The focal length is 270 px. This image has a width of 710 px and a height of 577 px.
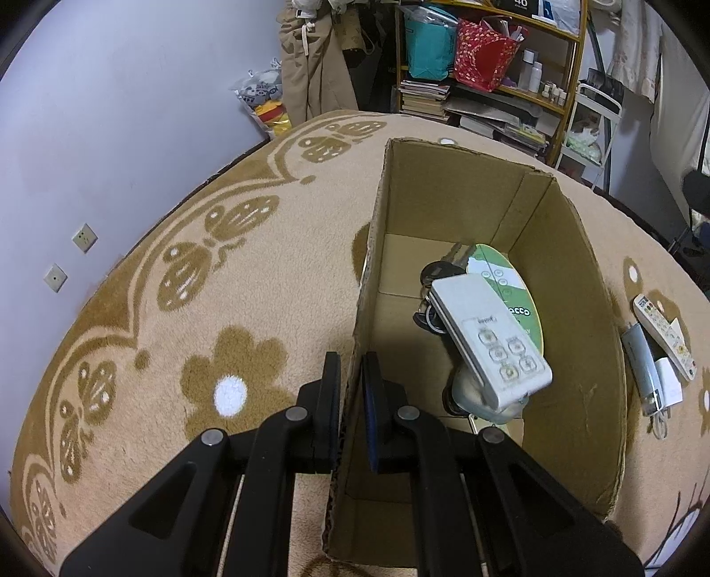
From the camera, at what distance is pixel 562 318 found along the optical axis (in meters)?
0.15

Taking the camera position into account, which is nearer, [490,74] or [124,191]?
[490,74]

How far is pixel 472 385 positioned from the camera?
154 millimetres

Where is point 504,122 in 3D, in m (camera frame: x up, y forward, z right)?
(0.653, 0.795, 0.596)

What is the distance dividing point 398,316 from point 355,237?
9.9 centimetres

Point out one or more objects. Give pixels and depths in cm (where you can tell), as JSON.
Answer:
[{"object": "green oval board", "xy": [514, 292], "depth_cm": 20.2}, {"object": "crowded shelf", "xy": [488, 66]}, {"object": "grey-blue remote", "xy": [640, 368]}, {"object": "white remote", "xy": [493, 341], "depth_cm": 15.6}, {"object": "open cardboard box", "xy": [372, 248]}, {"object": "small white card", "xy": [668, 386]}]

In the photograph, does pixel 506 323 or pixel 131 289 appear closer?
pixel 506 323

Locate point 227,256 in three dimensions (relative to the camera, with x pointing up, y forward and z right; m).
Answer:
(0.037, 0.280, -0.137)

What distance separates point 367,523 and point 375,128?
54.3 centimetres

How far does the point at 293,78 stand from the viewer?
82.1 centimetres

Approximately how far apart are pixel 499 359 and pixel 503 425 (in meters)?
0.07

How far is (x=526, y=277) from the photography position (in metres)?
0.21

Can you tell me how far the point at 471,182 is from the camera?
19.1 centimetres

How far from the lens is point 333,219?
0.29m

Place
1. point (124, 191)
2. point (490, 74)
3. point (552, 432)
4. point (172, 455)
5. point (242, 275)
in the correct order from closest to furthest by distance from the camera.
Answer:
point (552, 432) < point (172, 455) < point (242, 275) < point (490, 74) < point (124, 191)

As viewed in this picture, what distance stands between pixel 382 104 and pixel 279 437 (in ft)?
4.15

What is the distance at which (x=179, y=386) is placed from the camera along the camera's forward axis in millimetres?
199

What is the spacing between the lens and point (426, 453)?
6.0cm
